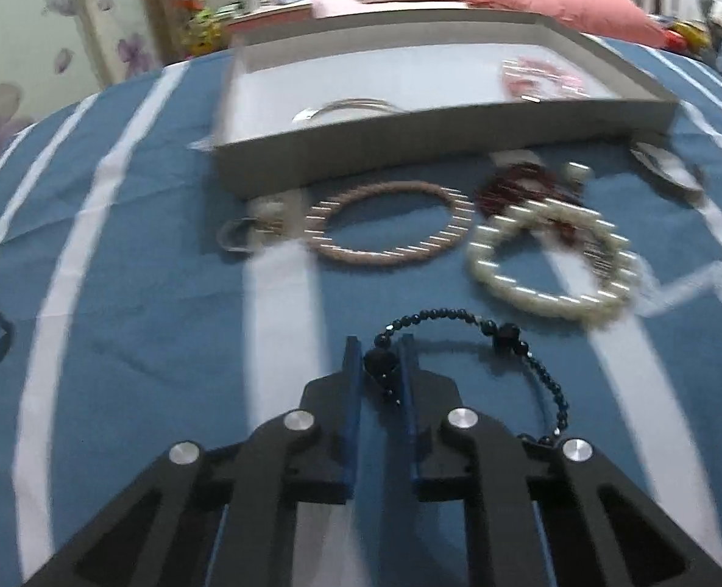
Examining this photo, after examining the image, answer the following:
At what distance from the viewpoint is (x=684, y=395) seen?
10.7cm

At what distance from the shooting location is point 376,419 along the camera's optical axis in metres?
0.120

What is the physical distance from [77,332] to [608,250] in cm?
25.4

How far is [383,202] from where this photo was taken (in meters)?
0.174

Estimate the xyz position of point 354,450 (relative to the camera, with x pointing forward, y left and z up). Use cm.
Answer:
(7.6, 0.2, -3.4)

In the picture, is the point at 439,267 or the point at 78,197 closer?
the point at 439,267

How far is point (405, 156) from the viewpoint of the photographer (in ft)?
0.596

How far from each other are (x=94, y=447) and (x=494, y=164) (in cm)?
23.5

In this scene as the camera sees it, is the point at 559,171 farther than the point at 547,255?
Yes

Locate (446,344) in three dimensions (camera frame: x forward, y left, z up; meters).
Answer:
(0.133, -0.031, -0.019)

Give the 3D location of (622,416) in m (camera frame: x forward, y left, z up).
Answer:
(0.108, -0.095, -0.048)

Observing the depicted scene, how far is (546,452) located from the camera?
0.068 m

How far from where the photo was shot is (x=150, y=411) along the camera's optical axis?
12.3 cm

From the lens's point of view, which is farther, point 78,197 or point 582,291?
point 78,197

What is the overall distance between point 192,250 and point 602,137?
26.2 centimetres

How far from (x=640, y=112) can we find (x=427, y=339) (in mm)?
232

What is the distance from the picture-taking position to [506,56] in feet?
0.910

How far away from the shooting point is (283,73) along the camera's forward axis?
27.1cm

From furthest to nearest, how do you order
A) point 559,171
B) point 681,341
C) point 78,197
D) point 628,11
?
point 628,11 > point 78,197 > point 559,171 > point 681,341

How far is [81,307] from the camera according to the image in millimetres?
152

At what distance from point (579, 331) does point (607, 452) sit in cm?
5.0

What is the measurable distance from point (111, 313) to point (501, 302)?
174 millimetres

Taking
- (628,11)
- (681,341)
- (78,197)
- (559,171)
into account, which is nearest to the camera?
(681,341)
